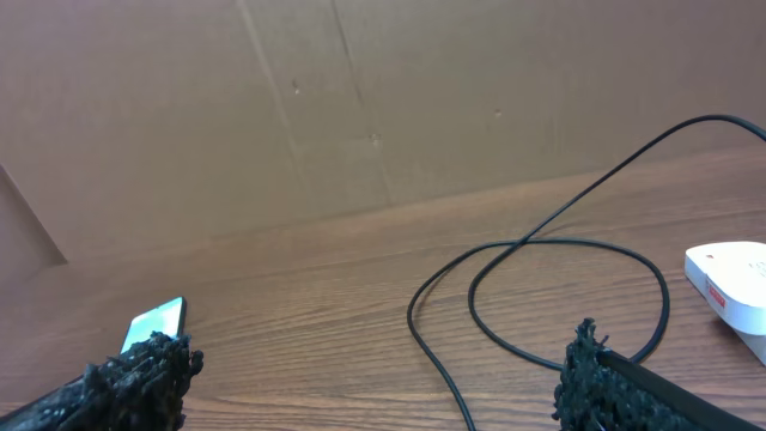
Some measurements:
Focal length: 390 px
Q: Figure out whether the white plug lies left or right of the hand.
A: For the white plug, it's right.
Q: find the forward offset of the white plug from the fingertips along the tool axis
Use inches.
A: Roughly 6.9 in.
